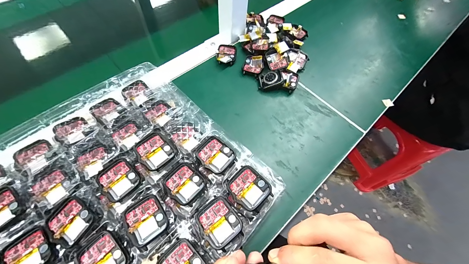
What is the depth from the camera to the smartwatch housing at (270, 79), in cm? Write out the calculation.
Edge pixels: (258, 79), (283, 79)
True span across the line of sight ~ 4.5 cm
Span in the image = 283 - 258 = 25 px
Focal length ~ 200 px
Distance from the camera = focal length * true span / span in the image = 200 * 4.5 / 25 = 36.0 cm
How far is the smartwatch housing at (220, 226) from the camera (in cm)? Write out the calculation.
Edge pixels: (205, 207), (233, 238)
True span across the line of sight ~ 4.3 cm
Span in the image = sqrt((233 - 205)**2 + (238 - 207)**2) = 42 px
Distance from the camera = focal length * true span / span in the image = 200 * 4.3 / 42 = 20.5 cm
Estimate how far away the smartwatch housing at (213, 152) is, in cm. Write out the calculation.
Edge pixels: (202, 143), (228, 166)
True span across the line of sight ~ 4.3 cm
Span in the image = sqrt((228 - 202)**2 + (166 - 143)**2) = 35 px
Distance from the camera = focal length * true span / span in the image = 200 * 4.3 / 35 = 24.6 cm
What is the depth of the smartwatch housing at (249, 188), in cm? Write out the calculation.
Edge pixels: (234, 175), (262, 202)
True span across the line of sight ~ 4.4 cm
Span in the image = sqrt((262 - 234)**2 + (202 - 175)**2) = 39 px
Distance from the camera = focal length * true span / span in the image = 200 * 4.4 / 39 = 22.6 cm
